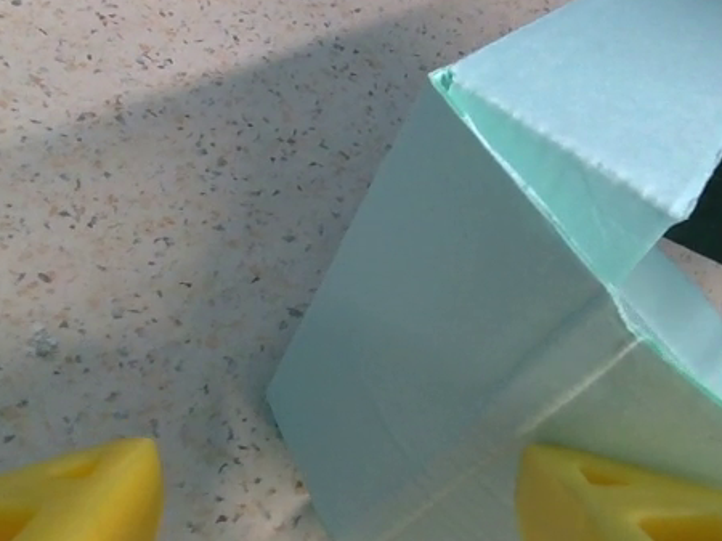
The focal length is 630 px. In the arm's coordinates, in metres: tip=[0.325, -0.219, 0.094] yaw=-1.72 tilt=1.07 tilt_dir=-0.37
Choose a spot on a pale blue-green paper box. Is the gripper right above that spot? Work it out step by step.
Pale blue-green paper box: pixel (499, 309)
Where the gripper would land: (219, 538)
Error right in the image ≈ 0.014 m
Error up in the image ≈ 0.018 m
Image right, in the arm's axes = (cos(yaw), sin(yaw)) = (cos(-1.72), sin(-1.72)) = (-0.149, -0.989)
Image up, in the arm's axes = (-sin(yaw), cos(yaw)) = (0.989, -0.149)
Move = error right × image right + error up × image up = 0.014 × (-0.149, -0.989) + 0.018 × (0.989, -0.149) = (0.016, -0.017) m
Target = tip + move = (0.325, -0.219) + (0.016, -0.017) = (0.341, -0.236) m
Distance to move = √(0.016² + (-0.017)²) = 0.023 m
Lined up (within 0.02 m)? 0.023 ≥ 0.02, so no
